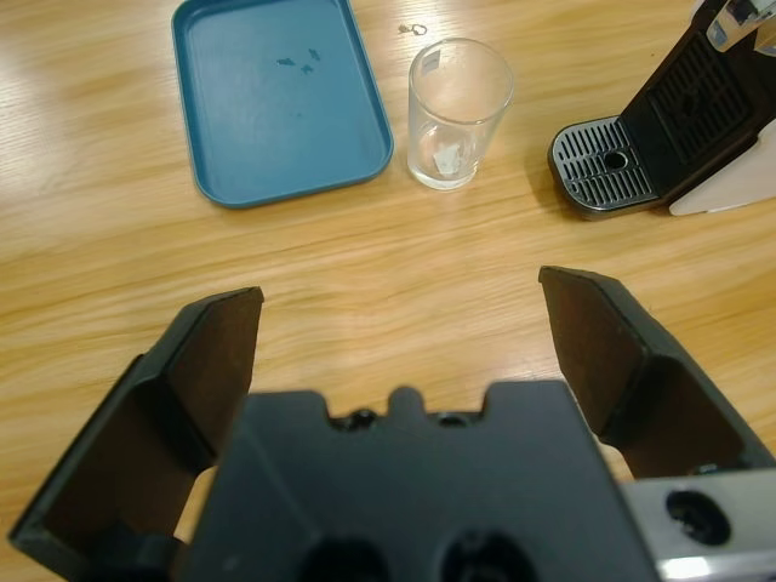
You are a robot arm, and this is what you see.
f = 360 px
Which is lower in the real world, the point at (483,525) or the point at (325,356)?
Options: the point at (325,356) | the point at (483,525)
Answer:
the point at (325,356)
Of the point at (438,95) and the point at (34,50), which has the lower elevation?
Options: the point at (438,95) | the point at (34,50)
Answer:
the point at (34,50)
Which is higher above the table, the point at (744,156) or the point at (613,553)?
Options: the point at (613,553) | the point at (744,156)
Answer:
the point at (613,553)
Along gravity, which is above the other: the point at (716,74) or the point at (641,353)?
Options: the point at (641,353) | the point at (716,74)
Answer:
the point at (641,353)
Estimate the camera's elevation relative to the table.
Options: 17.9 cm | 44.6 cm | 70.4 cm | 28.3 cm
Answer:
28.3 cm
